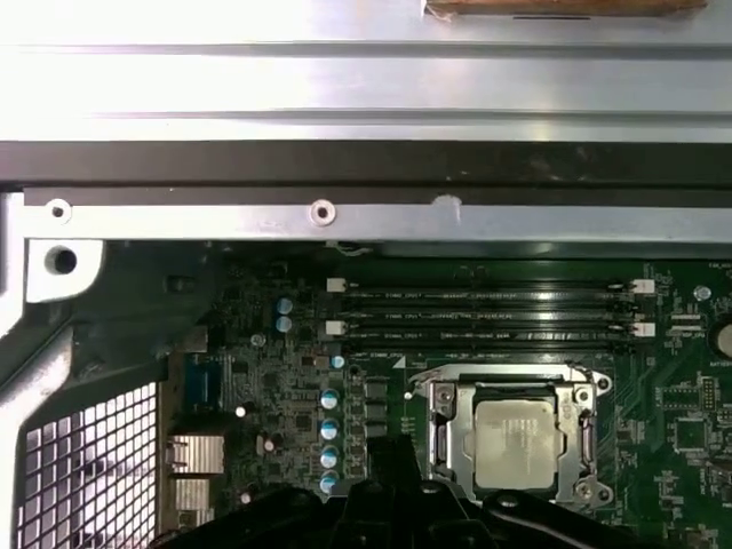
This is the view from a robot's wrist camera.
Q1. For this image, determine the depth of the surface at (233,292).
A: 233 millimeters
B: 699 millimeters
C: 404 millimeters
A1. A

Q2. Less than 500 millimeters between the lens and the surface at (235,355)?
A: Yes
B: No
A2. A

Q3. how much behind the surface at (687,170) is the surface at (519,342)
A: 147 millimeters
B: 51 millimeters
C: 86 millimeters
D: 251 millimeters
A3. A

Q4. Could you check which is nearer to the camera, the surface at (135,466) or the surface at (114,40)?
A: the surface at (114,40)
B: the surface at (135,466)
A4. B

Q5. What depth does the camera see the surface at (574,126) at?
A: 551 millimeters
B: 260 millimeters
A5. B

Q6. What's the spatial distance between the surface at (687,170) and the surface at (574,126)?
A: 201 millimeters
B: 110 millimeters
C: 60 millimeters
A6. A

